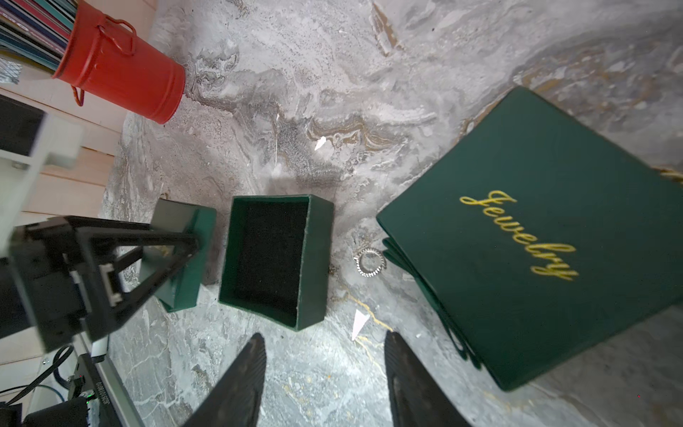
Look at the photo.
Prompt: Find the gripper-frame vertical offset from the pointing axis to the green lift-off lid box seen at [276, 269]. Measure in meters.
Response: Down 0.035 m.

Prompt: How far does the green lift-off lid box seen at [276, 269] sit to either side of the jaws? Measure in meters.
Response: Left 0.042 m.

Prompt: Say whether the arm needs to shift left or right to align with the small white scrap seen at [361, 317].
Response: Right.

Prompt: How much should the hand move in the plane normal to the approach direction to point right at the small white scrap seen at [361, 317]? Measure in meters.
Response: Right 0.022 m, then down 0.044 m.

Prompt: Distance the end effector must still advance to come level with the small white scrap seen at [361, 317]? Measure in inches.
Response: Approx. 2.0 in.

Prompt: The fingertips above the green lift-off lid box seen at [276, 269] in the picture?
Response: No.

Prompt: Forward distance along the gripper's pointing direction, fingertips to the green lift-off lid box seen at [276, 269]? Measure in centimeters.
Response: Approx. 8.7 cm.

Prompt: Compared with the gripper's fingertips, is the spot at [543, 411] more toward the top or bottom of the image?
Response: Bottom.

